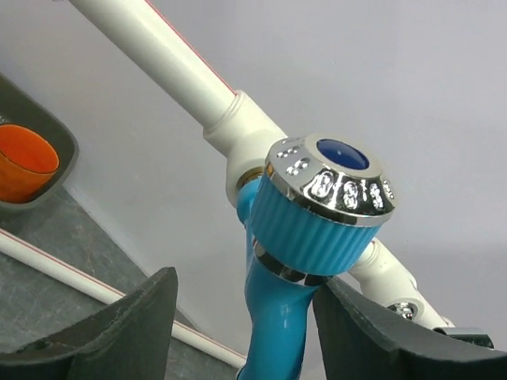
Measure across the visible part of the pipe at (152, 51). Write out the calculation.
Actual size ≈ 2.5 cm
Opposite edges: (139, 66), (174, 28)
Size in the image = sqrt((174 - 139)^2 + (66 - 28)^2) = 52 px
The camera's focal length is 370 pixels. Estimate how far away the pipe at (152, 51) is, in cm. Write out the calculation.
Distance = focal length * actual size / size in the image = 370 * 2.5 / 52 = 17.8 cm
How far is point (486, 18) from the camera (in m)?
0.476
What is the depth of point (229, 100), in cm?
19.2
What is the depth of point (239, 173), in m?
0.183
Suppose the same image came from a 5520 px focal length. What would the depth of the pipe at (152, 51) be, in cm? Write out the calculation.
Distance = focal length * actual size / size in the image = 5520 * 2.5 / 52 = 265.4 cm
